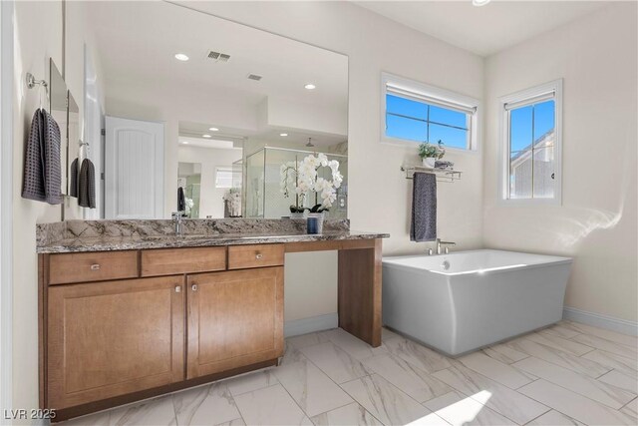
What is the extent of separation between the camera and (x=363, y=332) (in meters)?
2.63

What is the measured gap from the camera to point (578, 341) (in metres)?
2.65

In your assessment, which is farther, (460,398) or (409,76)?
(409,76)

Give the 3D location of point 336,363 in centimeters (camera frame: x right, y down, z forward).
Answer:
(12, 102, 223)

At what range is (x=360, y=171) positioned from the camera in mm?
2992

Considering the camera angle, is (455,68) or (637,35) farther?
(455,68)

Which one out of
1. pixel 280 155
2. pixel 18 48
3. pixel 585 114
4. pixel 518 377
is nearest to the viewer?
pixel 18 48

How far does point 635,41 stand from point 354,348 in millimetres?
3480

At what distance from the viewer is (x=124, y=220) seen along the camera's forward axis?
2.12 metres

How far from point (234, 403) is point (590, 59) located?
13.4 feet

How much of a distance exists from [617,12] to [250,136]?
11.1 feet

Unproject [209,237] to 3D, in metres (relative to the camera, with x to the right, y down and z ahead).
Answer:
(-0.66, 0.15, 1.99)

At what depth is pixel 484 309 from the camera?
2410 mm

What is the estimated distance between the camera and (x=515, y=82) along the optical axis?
366cm

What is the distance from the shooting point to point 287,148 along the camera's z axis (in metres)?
2.67

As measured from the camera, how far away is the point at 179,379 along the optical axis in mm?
1756

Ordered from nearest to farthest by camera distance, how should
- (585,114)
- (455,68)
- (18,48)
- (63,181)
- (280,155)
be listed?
(18,48)
(63,181)
(280,155)
(585,114)
(455,68)

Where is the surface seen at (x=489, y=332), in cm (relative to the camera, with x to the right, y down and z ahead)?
(128, 89, 247)

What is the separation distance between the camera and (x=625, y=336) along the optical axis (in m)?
2.76

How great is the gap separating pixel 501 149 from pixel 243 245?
3289mm

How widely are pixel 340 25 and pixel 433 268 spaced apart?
239 centimetres

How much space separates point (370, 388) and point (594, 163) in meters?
2.92

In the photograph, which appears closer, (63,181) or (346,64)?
(63,181)
